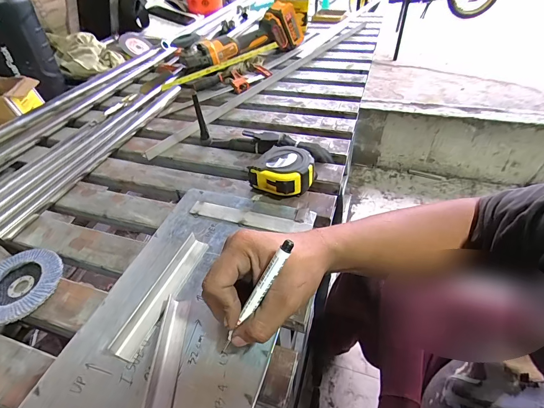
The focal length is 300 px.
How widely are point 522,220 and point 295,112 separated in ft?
1.47

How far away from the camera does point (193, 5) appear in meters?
1.43

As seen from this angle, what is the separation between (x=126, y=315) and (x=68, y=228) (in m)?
0.20

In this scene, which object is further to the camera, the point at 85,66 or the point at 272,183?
the point at 85,66

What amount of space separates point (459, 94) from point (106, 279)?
195.1 centimetres

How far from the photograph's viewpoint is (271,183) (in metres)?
0.44

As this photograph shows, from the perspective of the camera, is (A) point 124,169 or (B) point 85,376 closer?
(B) point 85,376

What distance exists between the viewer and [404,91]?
69.71 inches

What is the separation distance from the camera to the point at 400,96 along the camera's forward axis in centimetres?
170.7

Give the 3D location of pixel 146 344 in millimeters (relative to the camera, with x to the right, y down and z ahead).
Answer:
(-126, 142, 303)

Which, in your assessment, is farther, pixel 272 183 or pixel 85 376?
pixel 272 183

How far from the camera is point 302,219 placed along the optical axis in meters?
0.41

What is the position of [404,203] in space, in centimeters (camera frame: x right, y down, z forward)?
(68.4, -0.3, 155.9)

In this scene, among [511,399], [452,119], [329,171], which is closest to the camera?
[511,399]

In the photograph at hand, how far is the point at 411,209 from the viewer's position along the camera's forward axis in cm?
37.4

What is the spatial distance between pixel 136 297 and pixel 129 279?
1.16 inches

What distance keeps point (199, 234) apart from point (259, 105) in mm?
372

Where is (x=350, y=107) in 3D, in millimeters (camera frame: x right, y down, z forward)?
(164, -202, 627)

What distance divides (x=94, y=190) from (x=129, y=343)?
292 mm

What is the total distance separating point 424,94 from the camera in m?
1.68

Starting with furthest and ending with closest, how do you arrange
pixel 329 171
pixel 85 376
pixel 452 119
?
1. pixel 452 119
2. pixel 329 171
3. pixel 85 376

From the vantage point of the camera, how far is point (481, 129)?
135.9 centimetres

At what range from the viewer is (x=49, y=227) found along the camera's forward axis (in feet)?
1.44
